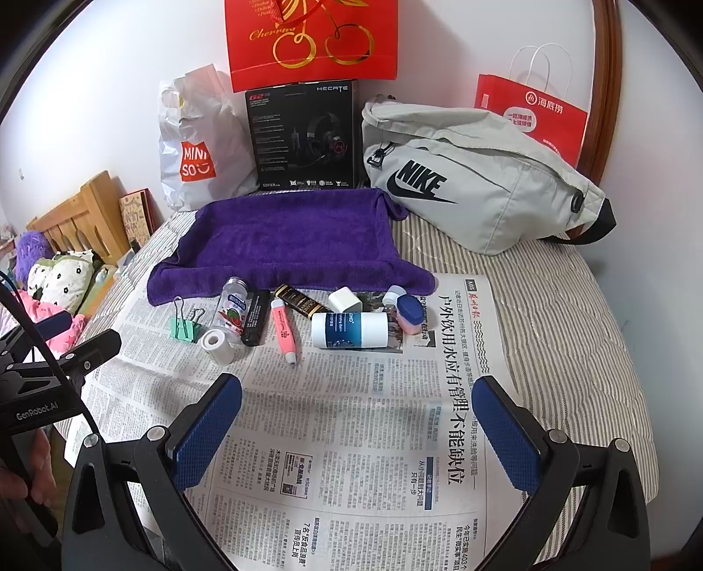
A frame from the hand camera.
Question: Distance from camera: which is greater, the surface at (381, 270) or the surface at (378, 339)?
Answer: The surface at (381, 270).

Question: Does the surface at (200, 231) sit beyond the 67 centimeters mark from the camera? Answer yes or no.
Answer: No.

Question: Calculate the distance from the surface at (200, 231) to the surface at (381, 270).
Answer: 32.2 centimeters.

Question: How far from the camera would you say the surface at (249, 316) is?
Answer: 29.0 centimeters.

